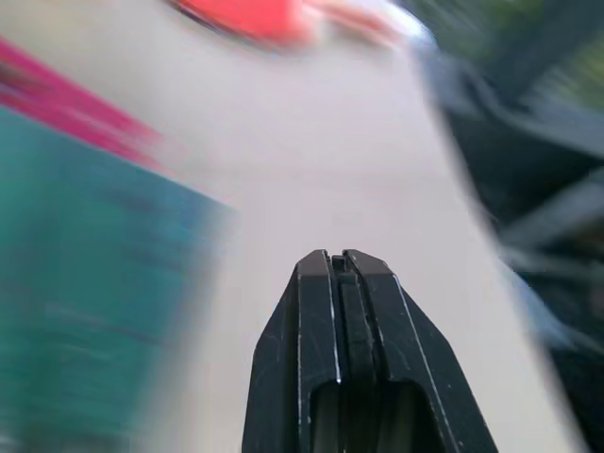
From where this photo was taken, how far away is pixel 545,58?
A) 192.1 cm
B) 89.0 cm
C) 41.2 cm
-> B
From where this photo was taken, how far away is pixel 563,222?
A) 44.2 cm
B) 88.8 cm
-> B
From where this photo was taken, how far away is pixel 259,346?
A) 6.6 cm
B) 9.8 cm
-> A
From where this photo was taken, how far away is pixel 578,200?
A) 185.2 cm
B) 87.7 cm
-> B
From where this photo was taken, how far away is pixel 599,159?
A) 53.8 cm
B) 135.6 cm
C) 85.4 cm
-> C
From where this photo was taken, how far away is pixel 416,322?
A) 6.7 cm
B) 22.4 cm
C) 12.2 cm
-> A
